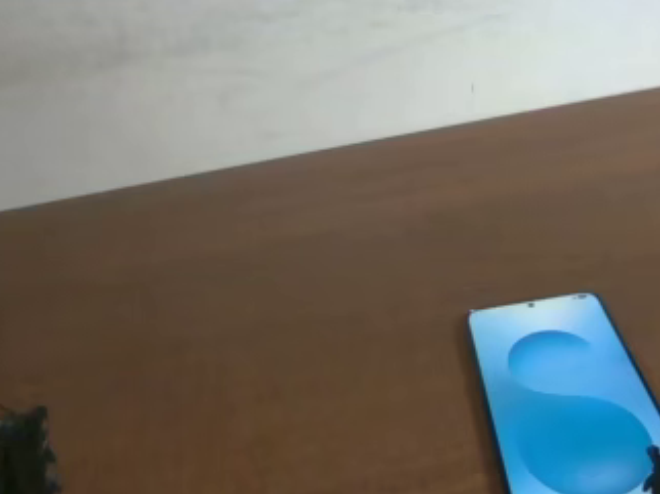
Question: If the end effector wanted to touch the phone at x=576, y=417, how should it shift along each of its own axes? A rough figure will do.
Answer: Right by 0.10 m; down by 0.14 m; forward by 0.16 m.

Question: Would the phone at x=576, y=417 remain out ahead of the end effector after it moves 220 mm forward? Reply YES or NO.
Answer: NO.

